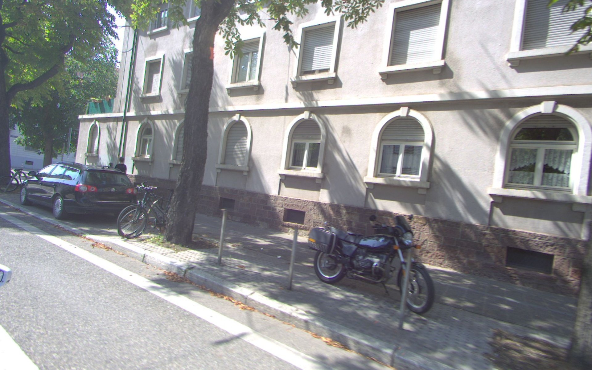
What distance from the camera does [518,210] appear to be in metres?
6.72

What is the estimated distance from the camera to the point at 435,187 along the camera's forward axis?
761cm

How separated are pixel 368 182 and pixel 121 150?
44.1 feet

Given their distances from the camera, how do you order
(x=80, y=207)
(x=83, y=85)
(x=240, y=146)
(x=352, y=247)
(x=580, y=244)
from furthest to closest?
(x=83, y=85)
(x=240, y=146)
(x=80, y=207)
(x=580, y=244)
(x=352, y=247)

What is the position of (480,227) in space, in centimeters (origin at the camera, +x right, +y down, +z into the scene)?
(422, 75, 700)

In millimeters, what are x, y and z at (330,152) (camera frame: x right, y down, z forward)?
(995, -1211, 9274)

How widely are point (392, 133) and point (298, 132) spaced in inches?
123

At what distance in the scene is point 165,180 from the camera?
44.5 feet

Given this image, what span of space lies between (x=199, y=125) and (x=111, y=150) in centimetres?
1306

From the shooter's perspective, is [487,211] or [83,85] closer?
[487,211]

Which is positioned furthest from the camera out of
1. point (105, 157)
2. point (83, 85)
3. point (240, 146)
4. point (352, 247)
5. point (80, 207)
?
point (83, 85)

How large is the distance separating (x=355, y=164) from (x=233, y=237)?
13.0 feet

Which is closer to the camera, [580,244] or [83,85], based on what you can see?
[580,244]

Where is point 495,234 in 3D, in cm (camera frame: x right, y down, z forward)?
(445, 89, 683)

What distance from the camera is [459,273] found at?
22.4 feet

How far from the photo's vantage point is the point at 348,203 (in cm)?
881

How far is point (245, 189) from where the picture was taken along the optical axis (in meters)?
11.1

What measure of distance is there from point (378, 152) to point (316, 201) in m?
2.32

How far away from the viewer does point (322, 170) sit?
368 inches

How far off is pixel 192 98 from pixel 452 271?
678cm

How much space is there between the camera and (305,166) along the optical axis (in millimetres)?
9944

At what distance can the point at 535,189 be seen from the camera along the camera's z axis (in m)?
6.70

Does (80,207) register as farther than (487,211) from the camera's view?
Yes
